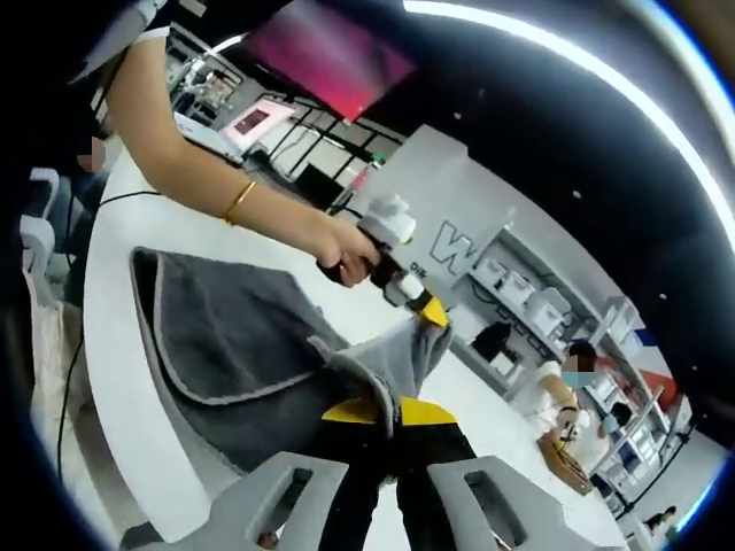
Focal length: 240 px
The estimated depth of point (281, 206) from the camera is 245 millimeters.
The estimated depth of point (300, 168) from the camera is 3934 millimeters.
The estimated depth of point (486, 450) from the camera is 423 millimeters.
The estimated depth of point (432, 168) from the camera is 2732 millimeters.
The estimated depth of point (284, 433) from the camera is 186 millimeters.
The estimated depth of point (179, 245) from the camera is 283 millimeters.
